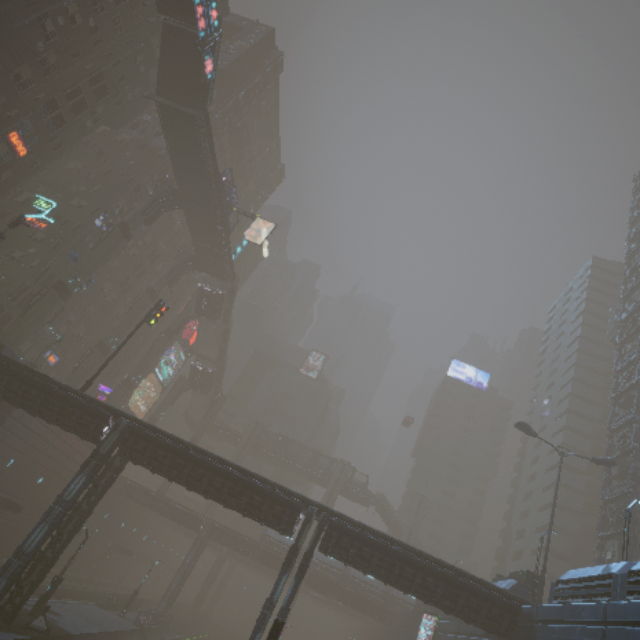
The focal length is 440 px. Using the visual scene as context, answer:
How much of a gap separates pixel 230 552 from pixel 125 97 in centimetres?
6725

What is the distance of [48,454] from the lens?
43.8m

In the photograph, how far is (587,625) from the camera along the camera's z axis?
57.6ft

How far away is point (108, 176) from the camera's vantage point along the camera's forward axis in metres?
55.9

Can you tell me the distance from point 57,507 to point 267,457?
53.1m

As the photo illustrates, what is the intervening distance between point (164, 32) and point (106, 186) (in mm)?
19879

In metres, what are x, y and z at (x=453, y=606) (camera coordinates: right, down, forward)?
(7.65, 16.42, 23.46)

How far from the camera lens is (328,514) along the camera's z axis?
85.7 feet

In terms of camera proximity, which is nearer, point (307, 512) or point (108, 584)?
point (307, 512)

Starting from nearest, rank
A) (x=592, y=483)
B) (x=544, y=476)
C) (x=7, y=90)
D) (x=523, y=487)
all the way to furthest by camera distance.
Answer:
(x=7, y=90) → (x=592, y=483) → (x=544, y=476) → (x=523, y=487)

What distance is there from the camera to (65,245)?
49634mm

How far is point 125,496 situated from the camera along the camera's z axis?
195 feet

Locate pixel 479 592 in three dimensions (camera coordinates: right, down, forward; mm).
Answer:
(9158, 15652, 23413)

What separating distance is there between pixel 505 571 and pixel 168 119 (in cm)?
7100

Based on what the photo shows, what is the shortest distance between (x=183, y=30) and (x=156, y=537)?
76034 millimetres

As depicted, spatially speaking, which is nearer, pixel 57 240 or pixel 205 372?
pixel 57 240

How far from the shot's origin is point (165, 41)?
137 ft

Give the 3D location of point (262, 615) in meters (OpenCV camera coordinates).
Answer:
(-3.07, 16.04, 23.00)

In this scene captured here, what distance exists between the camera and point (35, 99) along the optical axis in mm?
42286

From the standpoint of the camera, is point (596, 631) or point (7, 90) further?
point (7, 90)

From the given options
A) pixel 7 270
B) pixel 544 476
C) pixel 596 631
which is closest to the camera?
pixel 596 631

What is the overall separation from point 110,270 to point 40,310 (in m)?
18.1

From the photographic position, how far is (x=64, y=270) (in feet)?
165
